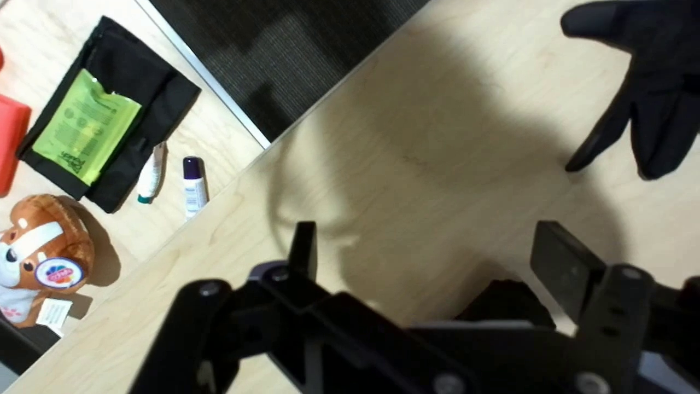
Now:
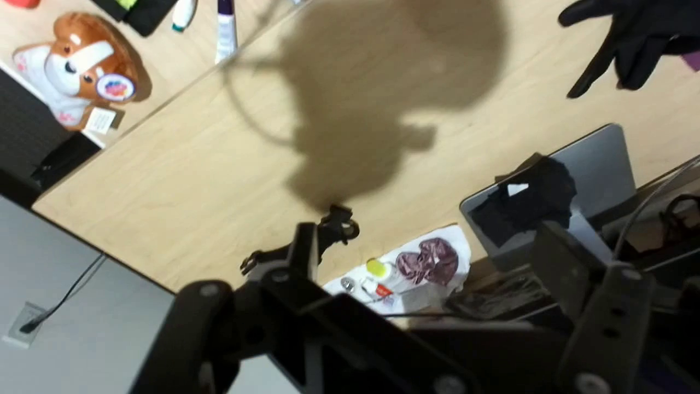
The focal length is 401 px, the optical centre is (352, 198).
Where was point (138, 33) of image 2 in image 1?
[102, 210]
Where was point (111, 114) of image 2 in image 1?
[67, 303]
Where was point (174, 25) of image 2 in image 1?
[139, 196]
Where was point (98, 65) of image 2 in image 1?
[41, 250]
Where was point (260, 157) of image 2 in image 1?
hidden
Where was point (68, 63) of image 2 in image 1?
[9, 251]
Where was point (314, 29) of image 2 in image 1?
[278, 180]
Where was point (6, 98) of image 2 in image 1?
hidden
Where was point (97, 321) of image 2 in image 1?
out of view
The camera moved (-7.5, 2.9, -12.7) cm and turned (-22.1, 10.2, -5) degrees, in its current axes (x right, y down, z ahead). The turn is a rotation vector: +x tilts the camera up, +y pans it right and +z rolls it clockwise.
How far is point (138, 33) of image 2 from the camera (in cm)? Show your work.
Same point in image 1: (102, 210)
Lens distortion: small
Corrected for the turn = (102, 210) rotated by (22.1, -10.2, 5) degrees = (-32, 6)
Disparity in x = -32 - 138 = -170 px
Pixels from centre = -32 - 352 = -384 px
Depth = (focal length × move right - pixels from centre × move ahead) / disparity = (401 × (-7.5) - (-384) × (-12.7)) / (-170) = (-3007.5 - 4876.8) / (-170) = -7884.3 / (-170) = 46.4 cm
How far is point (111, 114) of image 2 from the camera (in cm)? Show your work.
Same point in image 1: (67, 303)
Lens distortion: small
Corrected for the turn = (67, 303) rotated by (22.1, -10.2, 5) degrees = (-54, 117)
Disparity in x = -54 - 111 = -165 px
Pixels from centre = -54 - 352 = -406 px
Depth = (focal length × move right - pixels from centre × move ahead) / disparity = (401 × (-7.5) - (-406) × (-12.7)) / (-165) = (-3007.5 - 5156.2) / (-165) = -8163.7 / (-165) = 49.5 cm
